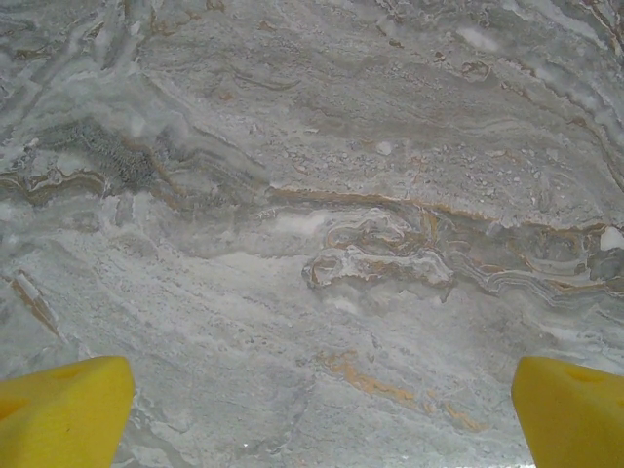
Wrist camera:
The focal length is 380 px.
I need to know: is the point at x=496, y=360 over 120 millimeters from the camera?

Yes.

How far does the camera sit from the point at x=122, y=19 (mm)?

280 millimeters.

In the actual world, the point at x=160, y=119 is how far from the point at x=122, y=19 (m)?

0.083 meters.

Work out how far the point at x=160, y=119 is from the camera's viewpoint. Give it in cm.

27.3 centimeters.

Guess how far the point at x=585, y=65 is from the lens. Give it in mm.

290 millimeters.

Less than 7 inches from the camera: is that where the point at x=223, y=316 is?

No.

